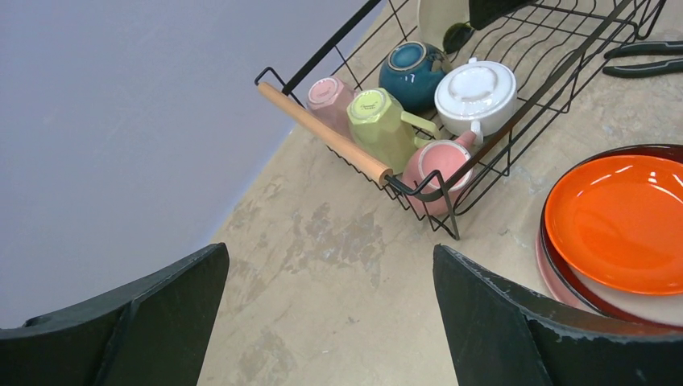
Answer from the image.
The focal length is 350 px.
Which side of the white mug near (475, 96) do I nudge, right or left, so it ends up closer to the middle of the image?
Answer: Right
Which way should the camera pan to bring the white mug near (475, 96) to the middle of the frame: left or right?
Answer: Right
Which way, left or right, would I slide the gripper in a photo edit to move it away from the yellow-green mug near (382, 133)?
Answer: Left
